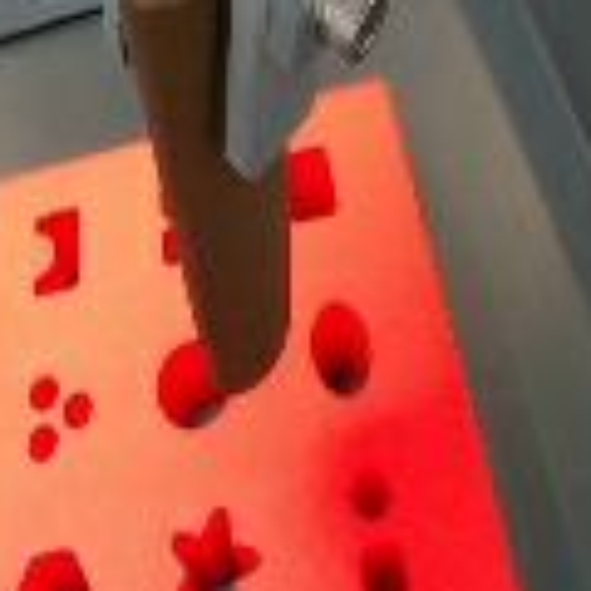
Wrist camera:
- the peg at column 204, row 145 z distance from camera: 6.0 inches.
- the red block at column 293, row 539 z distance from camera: 12.8 inches.
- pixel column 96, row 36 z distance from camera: 21.1 inches.
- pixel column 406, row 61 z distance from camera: 19.5 inches.
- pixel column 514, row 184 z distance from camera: 17.7 inches.
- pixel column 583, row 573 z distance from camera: 14.3 inches.
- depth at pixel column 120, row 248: 15.6 inches.
